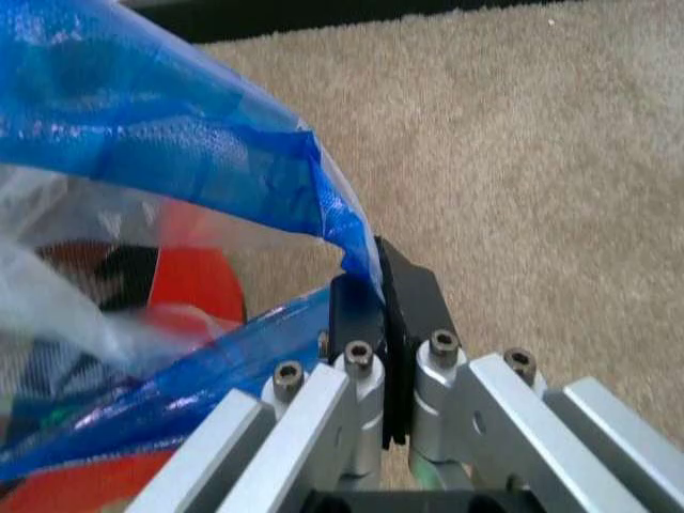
Q1. Estimate how far from the lens the point at <585, 274> is. (Unit: centimetres)
A1. It's about 30.2 cm away.

Q2. Roughly how far is the point at <603, 295> from the point at <436, 134> in the actual scene? (Unit: centimetres)
A2. 18.9 cm or so.

Q3. Of the two, the point at <603, 295> and the point at <617, 65>, which is closest to the camera?
A3. The point at <603, 295>.

Q4. what's the real distance the point at <585, 274> to the point at <383, 173>
(Unit: centimetres)
A4. Straight line: 19.7 cm.

Q5. Checking: how far is the point at <383, 173> from my camera right now? (Unit: centimetres)
A5. Its depth is about 36.0 cm.

Q6. how far is the point at <569, 357> from the point at <607, 245> in real life
(Unit: centimetres)
A6. Roughly 9.0 cm in a straight line.

